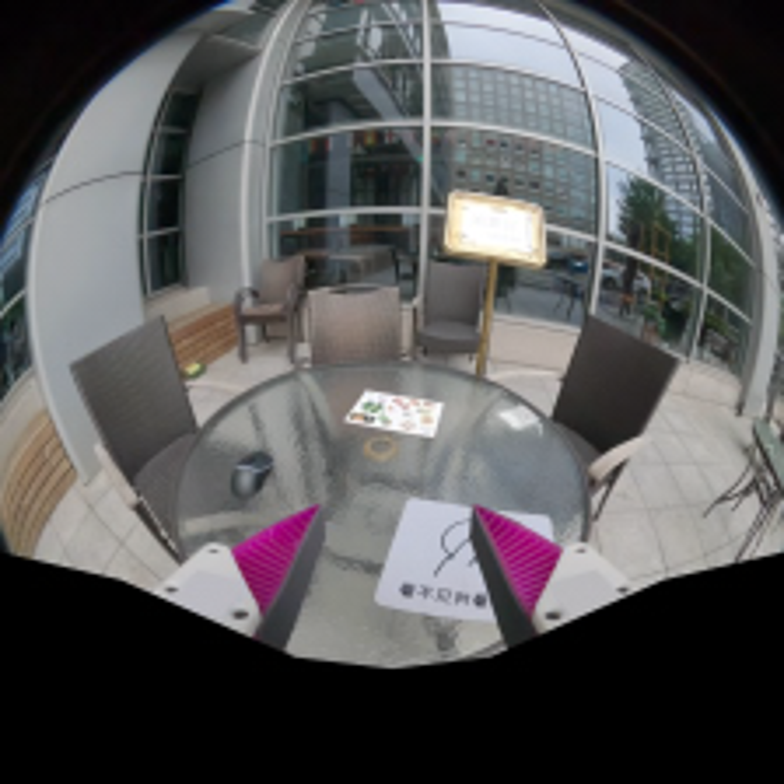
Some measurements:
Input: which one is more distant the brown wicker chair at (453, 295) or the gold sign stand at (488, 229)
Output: brown wicker chair
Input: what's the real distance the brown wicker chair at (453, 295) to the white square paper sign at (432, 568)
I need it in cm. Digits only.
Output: 252.5
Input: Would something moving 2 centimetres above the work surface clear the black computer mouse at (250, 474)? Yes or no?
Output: No
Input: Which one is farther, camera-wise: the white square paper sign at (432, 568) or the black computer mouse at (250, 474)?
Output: black computer mouse
